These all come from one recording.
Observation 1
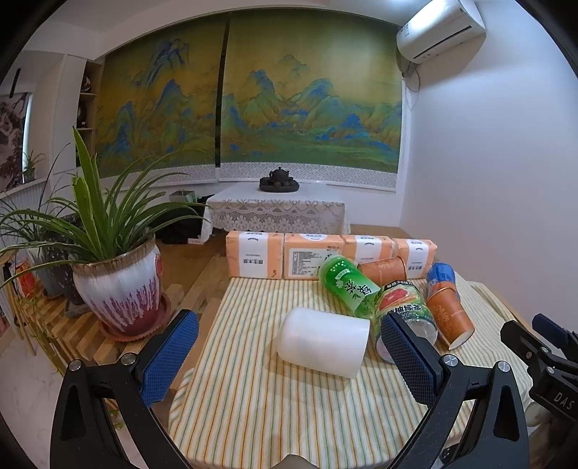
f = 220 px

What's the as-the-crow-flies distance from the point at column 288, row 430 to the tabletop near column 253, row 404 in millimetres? 49mm
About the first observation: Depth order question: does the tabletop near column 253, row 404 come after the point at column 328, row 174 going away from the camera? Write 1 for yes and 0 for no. 0
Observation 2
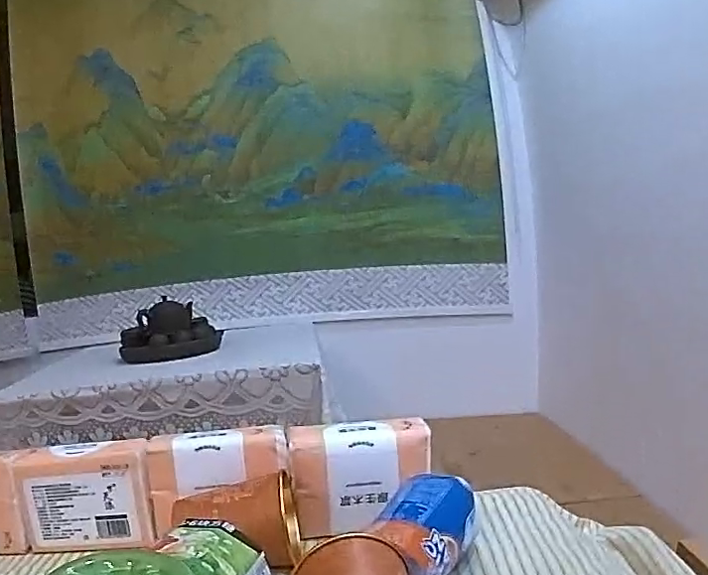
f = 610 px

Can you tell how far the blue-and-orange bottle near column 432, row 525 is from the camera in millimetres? 357mm
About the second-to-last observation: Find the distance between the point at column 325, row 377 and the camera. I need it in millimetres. 233mm
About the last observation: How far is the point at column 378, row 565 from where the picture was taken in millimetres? 297mm
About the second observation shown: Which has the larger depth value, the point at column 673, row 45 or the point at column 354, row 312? The point at column 354, row 312
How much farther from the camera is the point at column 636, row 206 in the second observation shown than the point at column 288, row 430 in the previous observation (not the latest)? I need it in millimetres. 1101mm
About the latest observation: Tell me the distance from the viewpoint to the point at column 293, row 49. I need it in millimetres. 1784mm
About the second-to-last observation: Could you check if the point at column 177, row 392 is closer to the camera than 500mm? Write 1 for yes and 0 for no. 1
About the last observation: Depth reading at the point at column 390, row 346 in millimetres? 1860mm
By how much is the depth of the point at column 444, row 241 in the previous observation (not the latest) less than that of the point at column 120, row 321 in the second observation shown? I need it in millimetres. 602mm
